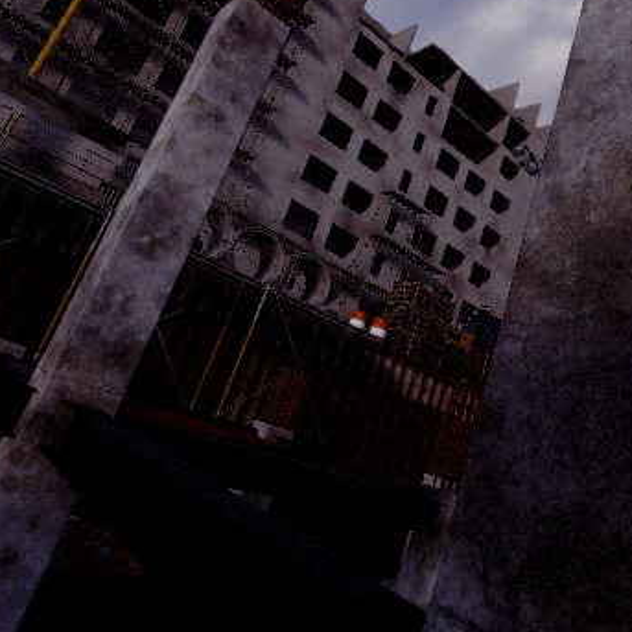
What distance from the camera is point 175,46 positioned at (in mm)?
37835

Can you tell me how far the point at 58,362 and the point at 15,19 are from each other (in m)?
36.2

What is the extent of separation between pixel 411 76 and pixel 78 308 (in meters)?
50.6

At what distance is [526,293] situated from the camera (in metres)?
1.48

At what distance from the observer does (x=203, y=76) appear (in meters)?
5.60

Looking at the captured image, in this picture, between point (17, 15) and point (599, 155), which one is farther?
point (17, 15)

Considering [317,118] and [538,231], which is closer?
[538,231]

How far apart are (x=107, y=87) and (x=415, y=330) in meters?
27.6

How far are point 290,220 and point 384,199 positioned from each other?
835cm

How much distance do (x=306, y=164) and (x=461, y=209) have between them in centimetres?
1665

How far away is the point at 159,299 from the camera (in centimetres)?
553

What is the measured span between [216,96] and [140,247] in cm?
164

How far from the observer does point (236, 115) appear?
19.0 ft

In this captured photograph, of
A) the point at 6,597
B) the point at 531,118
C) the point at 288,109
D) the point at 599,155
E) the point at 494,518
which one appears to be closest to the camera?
the point at 494,518

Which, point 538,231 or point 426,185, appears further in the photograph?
point 426,185

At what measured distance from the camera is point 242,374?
1659 cm

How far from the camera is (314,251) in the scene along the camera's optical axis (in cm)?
4542

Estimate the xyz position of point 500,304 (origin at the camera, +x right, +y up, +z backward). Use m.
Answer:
(18.41, 1.22, -57.23)

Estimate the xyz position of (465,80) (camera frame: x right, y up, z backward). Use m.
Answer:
(14.72, 23.41, -54.55)

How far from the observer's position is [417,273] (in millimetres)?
51513

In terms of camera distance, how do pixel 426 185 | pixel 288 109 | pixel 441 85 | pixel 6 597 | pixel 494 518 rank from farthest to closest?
pixel 441 85 > pixel 426 185 > pixel 288 109 > pixel 6 597 > pixel 494 518

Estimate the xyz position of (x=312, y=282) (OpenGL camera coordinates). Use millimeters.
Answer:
(-59, 1149, -19108)

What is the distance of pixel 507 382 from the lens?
4.70ft
